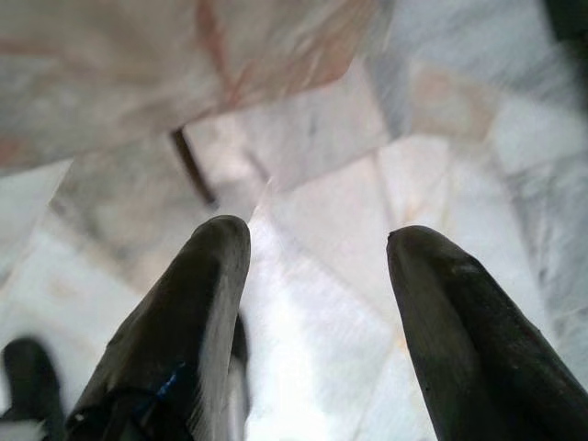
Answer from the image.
Question: Does the spot at pixel x=15, y=86 lie beyond 20 cm of the camera?
Answer: yes

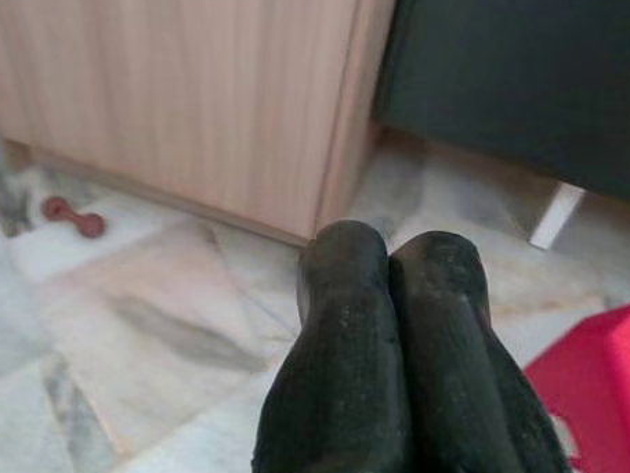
Question: Does the spot at pixel x=227, y=252 lie beyond 170 cm of the camera?
Answer: no

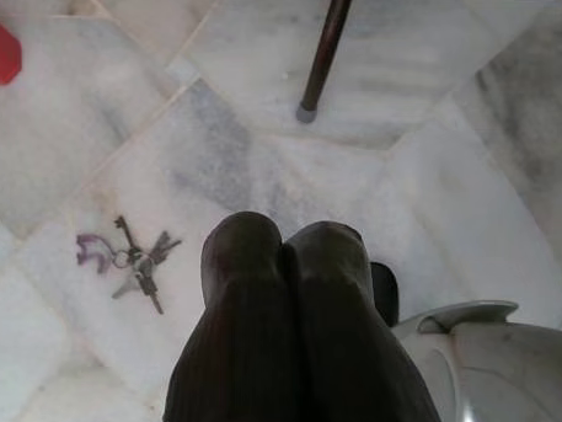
Question: Does the spot at pixel x=113, y=407 lie beyond 30 cm of the camera?
Answer: yes

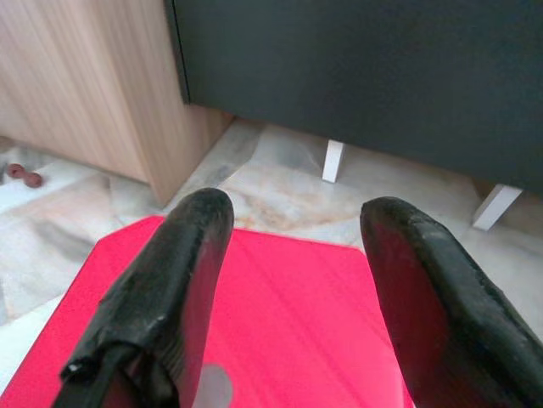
Question: Does the spot at pixel x=175, y=36 lie beyond 200 cm of the camera?
Answer: no

